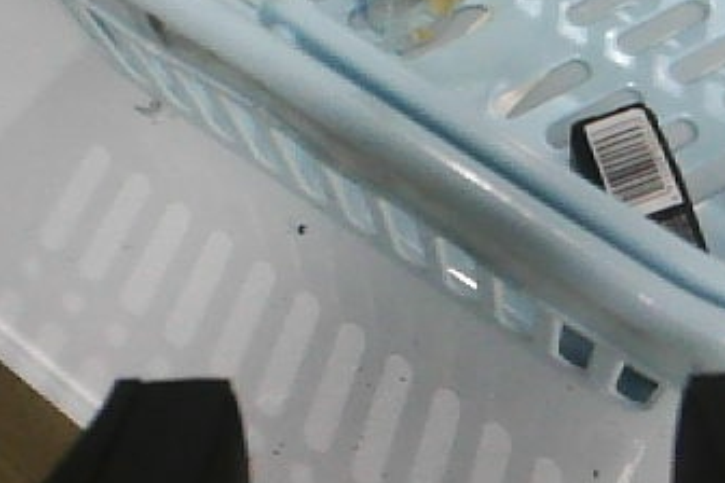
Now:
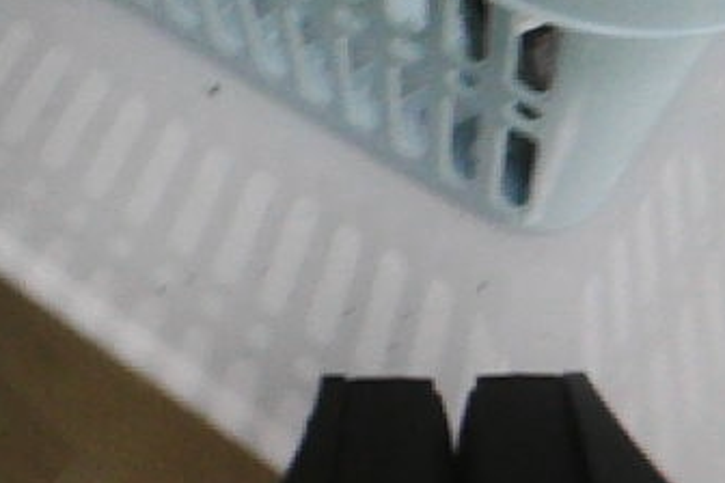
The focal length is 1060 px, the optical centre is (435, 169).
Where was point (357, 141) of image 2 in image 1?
[453, 298]
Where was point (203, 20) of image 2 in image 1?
[289, 173]
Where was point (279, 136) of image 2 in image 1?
[368, 282]
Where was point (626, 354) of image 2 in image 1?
out of view
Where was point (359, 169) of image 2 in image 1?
[452, 322]
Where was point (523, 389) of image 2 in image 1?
on the gripper
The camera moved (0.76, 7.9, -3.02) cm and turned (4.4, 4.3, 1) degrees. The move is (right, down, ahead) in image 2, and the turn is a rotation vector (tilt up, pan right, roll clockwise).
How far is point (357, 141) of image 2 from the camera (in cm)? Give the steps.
Match in image 1: (453, 298)
Lens distortion: small
Corrected for the turn = (453, 298) rotated by (-4.4, -4.3, -1) degrees = (376, 382)
Parallax in y = 382 − 141 = 241 px
Pixels from centre = 382 − 169 = 213 px
Depth = (focal length × move down − pixels from centre × move ahead) / parallax = (1060 × 7.9 − 213 × (-3.02)) / 241 = (8374 − (-643.26)) / 241 = 9017.26 / 241 = 37.4 cm
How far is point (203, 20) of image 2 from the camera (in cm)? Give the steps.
Match in image 1: (289, 173)
Lens distortion: small
Corrected for the turn = (289, 173) rotated by (-4.4, -4.3, -1) degrees = (207, 259)
Parallax in y = 259 − 20 = 239 px
Pixels from centre = 259 − 169 = 90 px
Depth = (focal length × move down − pixels from centre × move ahead) / parallax = (1060 × 7.9 − 90 × (-3.02)) / 239 = (8374 − (-271.8)) / 239 = 8645.8 / 239 = 36.2 cm
